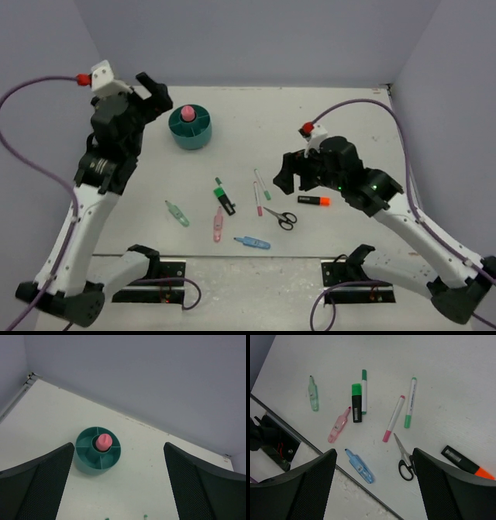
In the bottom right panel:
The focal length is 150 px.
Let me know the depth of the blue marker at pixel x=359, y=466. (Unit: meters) It's roughly 0.390 meters from the lens.
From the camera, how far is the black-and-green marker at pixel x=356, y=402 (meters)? That's 0.403 meters.
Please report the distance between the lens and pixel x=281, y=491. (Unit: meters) The camera is 0.061 meters from pixel x=281, y=491.
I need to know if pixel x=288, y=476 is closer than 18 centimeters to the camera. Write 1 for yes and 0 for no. 1
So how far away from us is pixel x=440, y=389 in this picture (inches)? Roughly 13.6 inches from the viewpoint.
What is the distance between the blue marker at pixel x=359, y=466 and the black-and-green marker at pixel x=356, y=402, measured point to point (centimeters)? That's roughly 16.6 centimeters.
